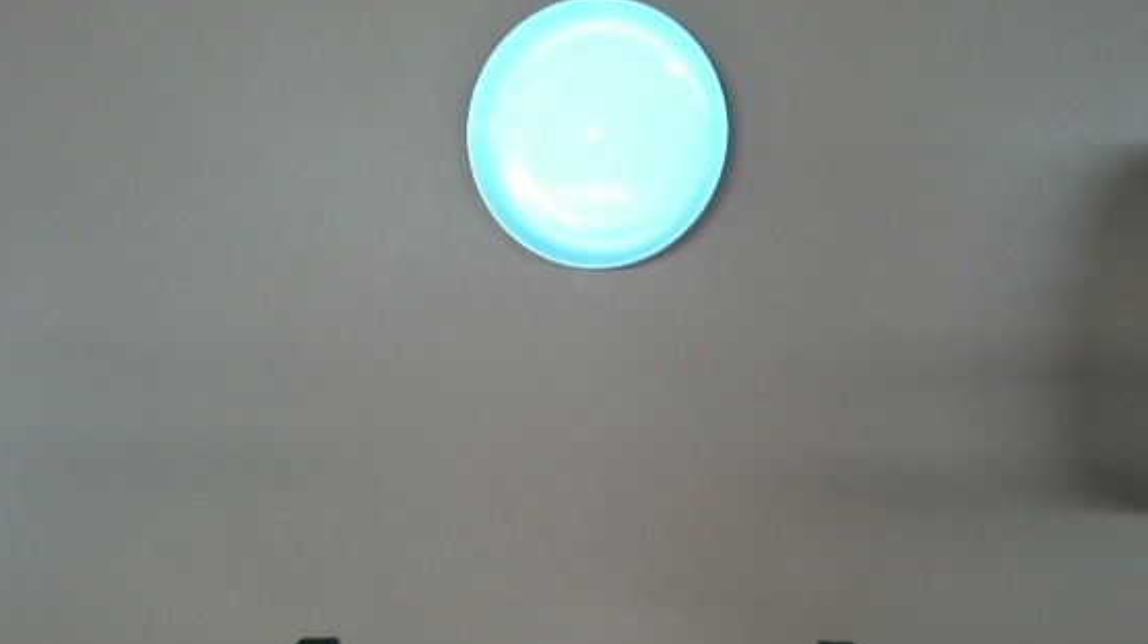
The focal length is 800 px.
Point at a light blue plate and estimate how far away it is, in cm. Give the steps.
Position in the image: (595, 129)
Opposite edges: (467, 132), (727, 132)
Span in the image = 727 - 467 = 260 px
Physical span ~ 18.5 cm
Distance from the camera = focal length * physical span / span in the image = 800 * 18.5 / 260 = 56.9 cm
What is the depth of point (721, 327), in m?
0.586
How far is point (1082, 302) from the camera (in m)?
0.552
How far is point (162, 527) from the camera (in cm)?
67.1
